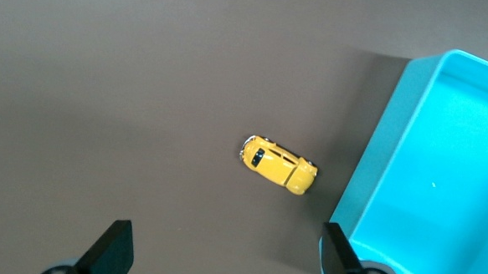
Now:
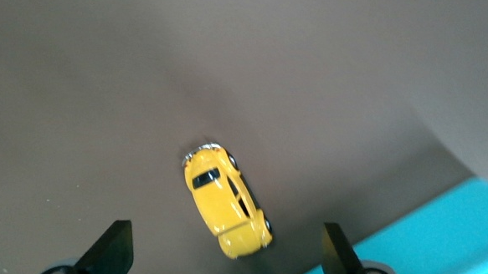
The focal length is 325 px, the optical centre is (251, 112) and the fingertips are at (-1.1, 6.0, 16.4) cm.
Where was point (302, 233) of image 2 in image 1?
[333, 155]
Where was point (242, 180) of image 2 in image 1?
[279, 146]
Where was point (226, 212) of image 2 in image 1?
[282, 169]
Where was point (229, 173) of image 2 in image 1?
[269, 146]
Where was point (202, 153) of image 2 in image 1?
[247, 146]
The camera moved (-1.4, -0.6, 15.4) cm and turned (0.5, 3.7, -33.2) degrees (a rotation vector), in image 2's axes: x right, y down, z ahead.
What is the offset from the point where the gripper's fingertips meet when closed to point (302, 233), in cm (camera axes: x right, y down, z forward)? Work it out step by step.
Same point in image 1: (333, 155)
Lens distortion: small
Corrected for the turn = (333, 155) rotated by (-0.5, -3.7, 33.2) degrees = (275, 189)
Shift in y = 189 − 233 = -44 px
Pixels from centre = 189 − 112 = 77 px
Depth = (focal length × move down − pixels from centre × move ahead) / shift = (325 × (-0.6) − 77 × 15.4) / (-44) = (-195 − 1185.8) / (-44) = -1380.8 / (-44) = 31.4 cm
Right of the camera = (x − centre x) × depth / focal length = (302 − 251) × 31.4 / 325 = 4.9 cm
Down from the camera = (y − centre y) × depth / focal length = (233 − 112) × 31.4 / 325 = 11.7 cm
From the fingertips = (right, down, depth) − fingertips = (4.9, 11.7, 31.4) − (-1.1, 6.0, 16.4) = (6.0, 5.7, 15.0) cm
Would the fingertips close on that exact spot? no
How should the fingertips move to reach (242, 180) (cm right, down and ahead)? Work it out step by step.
Same point in image 1: (279, 146)
Lens distortion: small
Corrected for the turn = (279, 146) rotated by (-0.5, -3.7, 33.2) degrees = (235, 153)
Shift in y = 153 − 180 = -27 px
Pixels from centre = 153 − 112 = 41 px
Depth = (focal length × move down − pixels from centre × move ahead) / shift = (325 × (-0.6) − 41 × 15.4) / (-27) = (-195 − 631.4) / (-27) = -826.4 / (-27) = 30.6 cm
Right of the camera = (x − centre x) × depth / focal length = (242 − 251) × 30.6 / 325 = -0.8 cm
Down from the camera = (y − centre y) × depth / focal length = (180 − 112) × 30.6 / 325 = 6.4 cm
From the fingertips = (right, down, depth) − fingertips = (-0.8, 6.4, 30.6) − (-1.1, 6.0, 16.4) = (0.3, 0.4, 14.2) cm
Would the fingertips close on that exact spot? no
